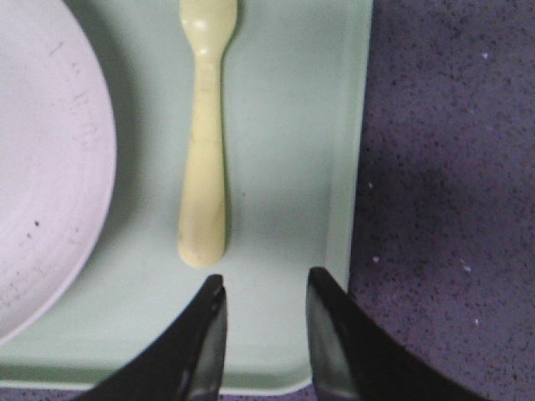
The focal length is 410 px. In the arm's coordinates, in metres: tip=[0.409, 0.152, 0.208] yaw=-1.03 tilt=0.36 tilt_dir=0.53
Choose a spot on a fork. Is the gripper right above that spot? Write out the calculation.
Fork: pixel (209, 20)
Where the gripper would land: (273, 255)
Offset right in the picture ≈ -0.028 m
Offset up in the picture ≈ 0.113 m
Picture right, in the arm's axes = (cos(yaw), sin(yaw)) = (cos(-1.03), sin(-1.03)) = (0.515, -0.857)
Picture up, in the arm's axes = (-sin(yaw), cos(yaw)) = (0.857, 0.515)
Move = offset right · picture right + offset up · picture up = -0.028 · (0.515, -0.857) + 0.113 · (0.857, 0.515) = (0.082, 0.082) m
Target = tip + move = (0.409, 0.152) + (0.082, 0.082) = (0.491, 0.234) m
Length of the move = √(0.082² + 0.082²) = 0.116 m
Lined up (within 0.02 m)? 0.116 ≥ 0.02, so no
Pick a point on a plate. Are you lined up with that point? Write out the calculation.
Plate: pixel (56, 121)
Where the gripper would land: (273, 255)
Offset right in the picture ≈ -0.100 m
Offset up in the picture ≈ 0.067 m
Picture right, in the arm's axes = (cos(yaw), sin(yaw)) = (cos(-1.03), sin(-1.03)) = (0.515, -0.857)
Picture up, in the arm's axes = (-sin(yaw), cos(yaw)) = (0.857, 0.515)
Move = offset right · picture right + offset up · picture up = -0.100 · (0.515, -0.857) + 0.067 · (0.857, 0.515) = (0.006, 0.120) m
Target = tip + move = (0.409, 0.152) + (0.006, 0.120) = (0.415, 0.272) m
Length of the move = √(0.006² + 0.120²) = 0.120 m
Lined up (within 0.02 m)? 0.120 ≥ 0.02, so no
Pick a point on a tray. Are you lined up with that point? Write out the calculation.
Tray: pixel (294, 70)
Where the gripper would land: (273, 255)
Offset right in the picture ≈ 0.012 m
Offset up in the picture ≈ 0.092 m
Picture right, in the arm's axes = (cos(yaw), sin(yaw)) = (cos(-1.03), sin(-1.03)) = (0.515, -0.857)
Picture up, in the arm's axes = (-sin(yaw), cos(yaw)) = (0.857, 0.515)
Move = offset right · picture right + offset up · picture up = 0.012 · (0.515, -0.857) + 0.092 · (0.857, 0.515) = (0.085, 0.037) m
Target = tip + move = (0.409, 0.152) + (0.085, 0.037) = (0.494, 0.189) m
Length of the move = √(0.085² + 0.037²) = 0.093 m
Lined up (within 0.02 m)? 0.093 ≥ 0.02, so no
